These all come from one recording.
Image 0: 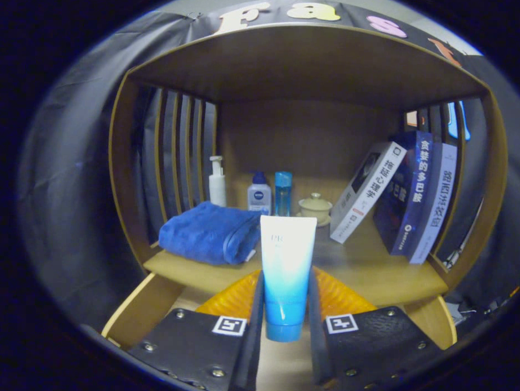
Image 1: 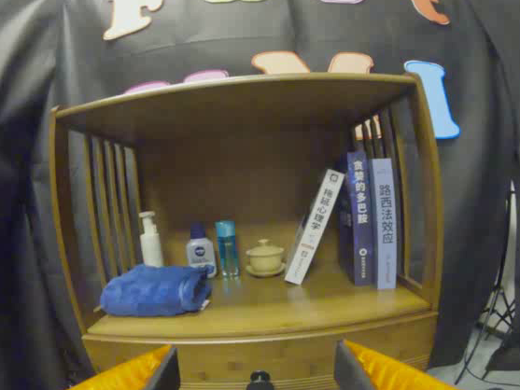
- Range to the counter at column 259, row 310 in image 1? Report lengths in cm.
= 45.4
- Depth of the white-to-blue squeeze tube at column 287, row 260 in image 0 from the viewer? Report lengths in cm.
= 11.9
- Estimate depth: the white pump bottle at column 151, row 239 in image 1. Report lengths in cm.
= 62.3
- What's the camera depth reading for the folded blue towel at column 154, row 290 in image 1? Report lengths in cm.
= 43.8
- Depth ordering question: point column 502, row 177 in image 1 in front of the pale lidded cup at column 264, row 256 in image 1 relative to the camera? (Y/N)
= N
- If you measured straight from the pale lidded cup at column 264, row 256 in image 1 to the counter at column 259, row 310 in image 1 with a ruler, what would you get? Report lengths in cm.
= 18.2
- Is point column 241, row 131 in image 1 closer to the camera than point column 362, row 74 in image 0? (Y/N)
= N
